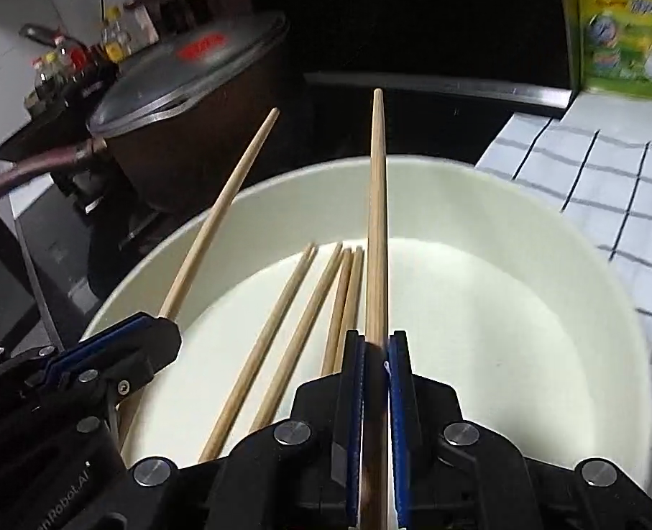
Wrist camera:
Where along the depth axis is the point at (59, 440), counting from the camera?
Approx. 92 mm
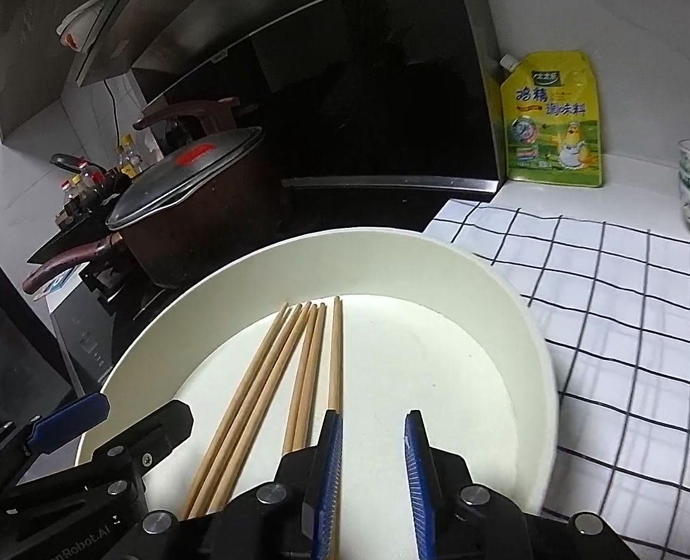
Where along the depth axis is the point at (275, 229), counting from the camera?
Approx. 373 mm
